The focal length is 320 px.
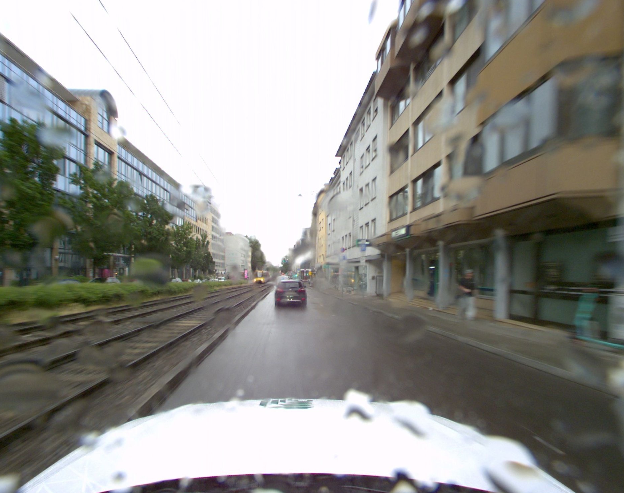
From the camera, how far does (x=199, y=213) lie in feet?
248

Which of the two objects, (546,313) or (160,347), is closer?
(160,347)

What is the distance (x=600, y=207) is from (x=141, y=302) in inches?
729

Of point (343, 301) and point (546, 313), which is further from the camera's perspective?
point (343, 301)

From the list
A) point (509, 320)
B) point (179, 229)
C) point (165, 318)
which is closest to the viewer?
point (509, 320)

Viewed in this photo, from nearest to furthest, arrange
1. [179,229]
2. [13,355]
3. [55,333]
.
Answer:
1. [13,355]
2. [55,333]
3. [179,229]

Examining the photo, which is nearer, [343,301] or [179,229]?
[343,301]

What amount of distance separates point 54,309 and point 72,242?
63.4 ft

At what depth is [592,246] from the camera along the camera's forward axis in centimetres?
758

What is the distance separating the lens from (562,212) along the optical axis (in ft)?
25.1

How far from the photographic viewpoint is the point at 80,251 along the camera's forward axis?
26.4 m

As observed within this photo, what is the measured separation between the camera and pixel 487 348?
6807 millimetres

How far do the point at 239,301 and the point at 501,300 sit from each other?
1560cm

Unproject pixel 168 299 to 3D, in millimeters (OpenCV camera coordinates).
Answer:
(-8943, 3258, 18947)

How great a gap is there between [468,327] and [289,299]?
948 cm

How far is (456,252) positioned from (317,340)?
12537 millimetres

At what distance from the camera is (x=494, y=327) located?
916cm

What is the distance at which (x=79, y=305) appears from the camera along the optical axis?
40.4 ft

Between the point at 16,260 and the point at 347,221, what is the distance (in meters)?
26.0

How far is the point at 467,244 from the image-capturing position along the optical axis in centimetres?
1391

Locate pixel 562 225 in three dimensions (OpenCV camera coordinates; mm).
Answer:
(5710, -421, 8162)

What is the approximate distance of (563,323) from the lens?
8135 millimetres

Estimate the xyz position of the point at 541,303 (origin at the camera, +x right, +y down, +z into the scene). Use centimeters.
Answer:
(586, 150, 889)
